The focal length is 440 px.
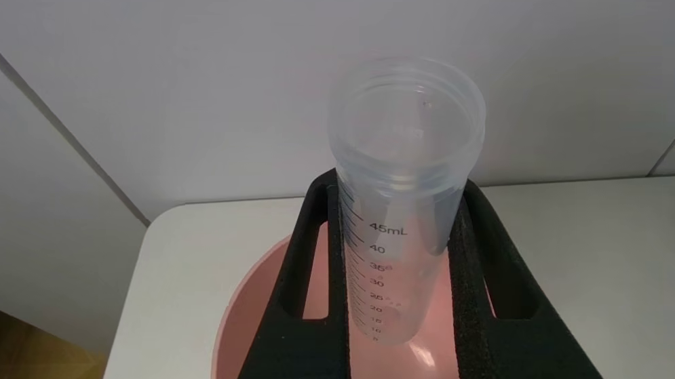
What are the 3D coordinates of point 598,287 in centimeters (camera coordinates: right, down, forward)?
(17.0, 6.4, 27.5)

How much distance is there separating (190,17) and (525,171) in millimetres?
244

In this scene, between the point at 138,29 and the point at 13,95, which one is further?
the point at 13,95

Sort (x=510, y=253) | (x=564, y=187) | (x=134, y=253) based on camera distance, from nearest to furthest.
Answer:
(x=510, y=253) < (x=564, y=187) < (x=134, y=253)

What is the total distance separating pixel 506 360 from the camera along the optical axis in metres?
0.069

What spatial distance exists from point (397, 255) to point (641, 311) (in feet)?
0.785

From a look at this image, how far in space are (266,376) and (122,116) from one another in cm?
24.2

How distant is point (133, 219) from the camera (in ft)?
1.182

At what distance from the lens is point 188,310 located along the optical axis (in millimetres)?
297

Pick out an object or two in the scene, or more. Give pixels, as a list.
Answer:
- empty-looking clear tube [400, 196]

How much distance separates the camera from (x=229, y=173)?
31.5 centimetres

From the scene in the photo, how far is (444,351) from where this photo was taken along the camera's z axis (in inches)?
9.83

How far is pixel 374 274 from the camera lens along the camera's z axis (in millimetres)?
121

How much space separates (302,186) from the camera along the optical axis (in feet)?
1.077

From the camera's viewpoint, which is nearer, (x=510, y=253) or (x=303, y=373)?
(x=303, y=373)

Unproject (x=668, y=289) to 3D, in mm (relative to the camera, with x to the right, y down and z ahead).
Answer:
(213, 64, 269)

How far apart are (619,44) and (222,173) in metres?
0.257

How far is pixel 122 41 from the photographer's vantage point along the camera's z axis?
0.744ft
